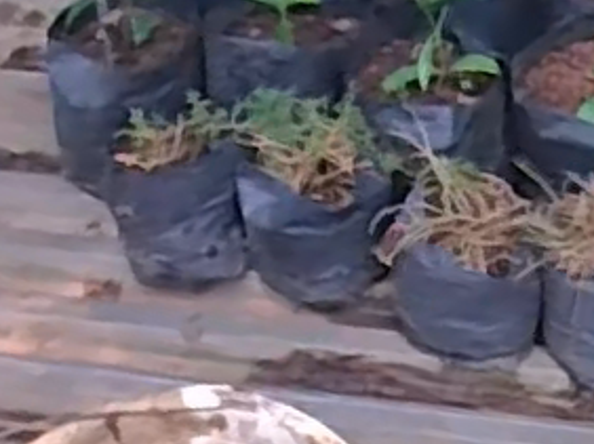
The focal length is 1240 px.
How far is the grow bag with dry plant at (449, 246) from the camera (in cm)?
103.7
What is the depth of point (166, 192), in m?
1.056
